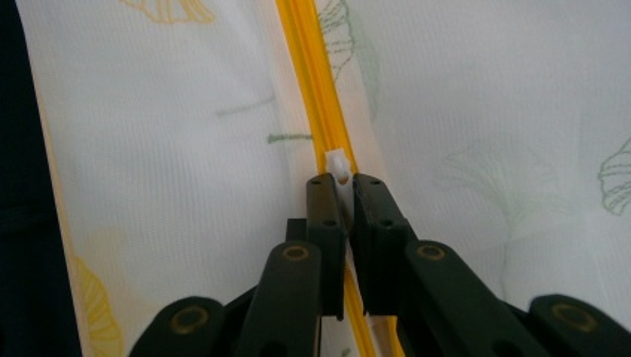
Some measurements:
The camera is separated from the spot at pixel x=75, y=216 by 11.3cm.
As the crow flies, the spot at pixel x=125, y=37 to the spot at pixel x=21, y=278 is 13.1cm.
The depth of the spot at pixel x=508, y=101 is 12.7cm.
